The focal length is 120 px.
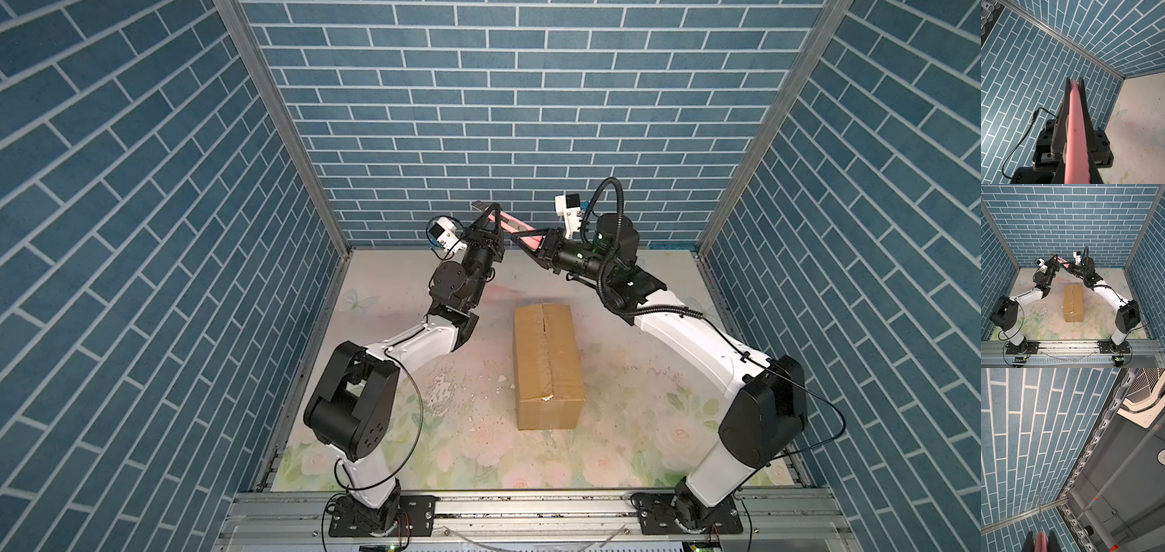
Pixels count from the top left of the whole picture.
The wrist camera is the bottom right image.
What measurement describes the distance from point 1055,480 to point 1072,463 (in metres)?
0.130

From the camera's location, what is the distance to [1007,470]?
422mm

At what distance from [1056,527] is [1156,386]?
3.774ft

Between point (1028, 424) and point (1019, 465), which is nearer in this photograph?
point (1028, 424)

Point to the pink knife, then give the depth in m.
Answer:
[1041,546], 0.072 m

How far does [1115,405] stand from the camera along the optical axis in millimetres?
558

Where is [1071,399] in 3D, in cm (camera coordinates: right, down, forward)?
(-1.1, -17.9, 40.6)

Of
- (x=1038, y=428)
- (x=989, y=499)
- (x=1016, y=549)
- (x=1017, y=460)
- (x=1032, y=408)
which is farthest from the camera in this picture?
(x=1016, y=549)

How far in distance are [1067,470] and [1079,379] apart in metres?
0.418

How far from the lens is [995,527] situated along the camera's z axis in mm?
603

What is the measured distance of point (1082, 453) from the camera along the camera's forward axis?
651 mm

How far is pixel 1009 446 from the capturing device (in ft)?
1.192

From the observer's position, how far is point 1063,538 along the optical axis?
29.33 inches

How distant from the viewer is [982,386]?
0.766ft

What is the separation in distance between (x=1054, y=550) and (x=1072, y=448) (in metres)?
0.513

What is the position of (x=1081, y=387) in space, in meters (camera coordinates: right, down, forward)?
(0.021, -0.208, 0.405)

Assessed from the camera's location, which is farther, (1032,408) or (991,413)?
(1032,408)

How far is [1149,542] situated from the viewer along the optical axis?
1.988m
